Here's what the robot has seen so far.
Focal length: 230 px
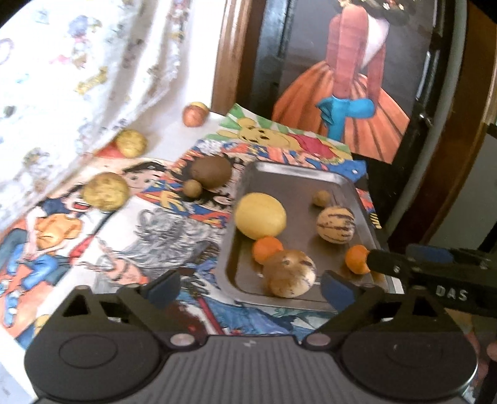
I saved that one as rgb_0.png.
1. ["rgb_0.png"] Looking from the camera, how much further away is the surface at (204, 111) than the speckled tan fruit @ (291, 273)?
413 mm
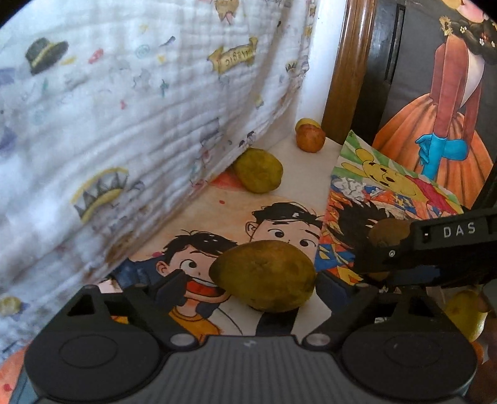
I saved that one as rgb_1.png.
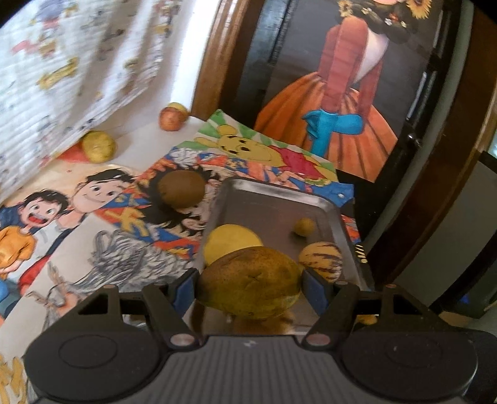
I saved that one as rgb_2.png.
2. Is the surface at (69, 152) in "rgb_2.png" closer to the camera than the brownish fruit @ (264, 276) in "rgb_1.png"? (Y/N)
N
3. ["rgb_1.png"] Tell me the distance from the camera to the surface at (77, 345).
44 mm
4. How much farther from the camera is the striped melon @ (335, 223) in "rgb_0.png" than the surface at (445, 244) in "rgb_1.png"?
177 mm
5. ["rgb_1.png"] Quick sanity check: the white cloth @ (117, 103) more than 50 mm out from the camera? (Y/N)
Y
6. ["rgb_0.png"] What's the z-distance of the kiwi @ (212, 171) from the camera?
340 mm
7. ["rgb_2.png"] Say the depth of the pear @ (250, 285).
119 mm
